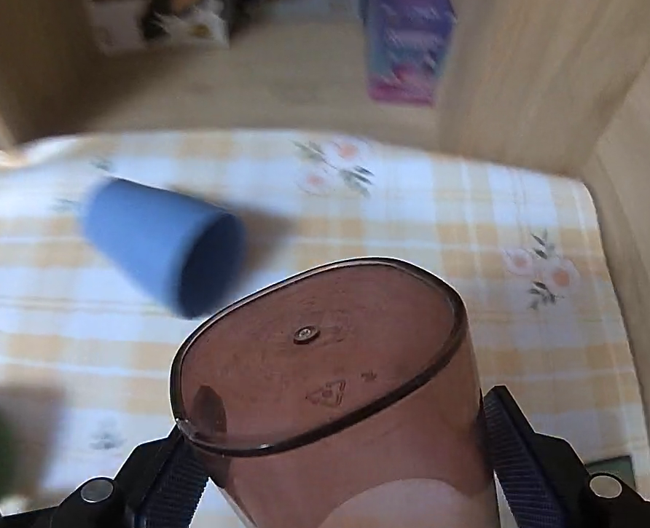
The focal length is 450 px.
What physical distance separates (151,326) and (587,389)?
306 mm

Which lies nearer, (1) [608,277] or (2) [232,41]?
(1) [608,277]

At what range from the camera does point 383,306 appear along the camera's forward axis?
0.112 meters

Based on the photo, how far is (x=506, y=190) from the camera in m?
0.349

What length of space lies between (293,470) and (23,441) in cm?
26.4

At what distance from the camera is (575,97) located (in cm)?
30.8

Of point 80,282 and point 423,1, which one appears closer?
point 80,282

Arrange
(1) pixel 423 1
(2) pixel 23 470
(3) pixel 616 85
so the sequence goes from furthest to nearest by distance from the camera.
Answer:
1. (1) pixel 423 1
2. (3) pixel 616 85
3. (2) pixel 23 470

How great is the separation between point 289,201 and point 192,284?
0.362 feet

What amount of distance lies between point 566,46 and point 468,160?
0.131 metres

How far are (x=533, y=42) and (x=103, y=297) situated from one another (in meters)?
0.358

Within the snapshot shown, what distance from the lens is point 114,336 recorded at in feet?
0.915

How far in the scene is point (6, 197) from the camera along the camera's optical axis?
334 millimetres

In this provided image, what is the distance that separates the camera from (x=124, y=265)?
269mm

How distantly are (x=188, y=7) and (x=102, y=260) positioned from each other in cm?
32.6

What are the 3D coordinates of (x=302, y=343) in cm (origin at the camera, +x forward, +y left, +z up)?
(10.4, 0.5, -1.8)

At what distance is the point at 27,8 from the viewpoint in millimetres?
311

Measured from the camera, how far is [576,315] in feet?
0.989

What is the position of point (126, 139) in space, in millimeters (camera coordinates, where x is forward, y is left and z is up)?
(363, 177, 112)

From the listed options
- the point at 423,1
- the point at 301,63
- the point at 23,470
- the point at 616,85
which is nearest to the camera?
the point at 23,470

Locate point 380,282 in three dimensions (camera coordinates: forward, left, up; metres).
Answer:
(0.117, -0.014, -0.005)

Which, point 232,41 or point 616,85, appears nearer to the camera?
point 616,85

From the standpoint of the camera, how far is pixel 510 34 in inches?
10.66
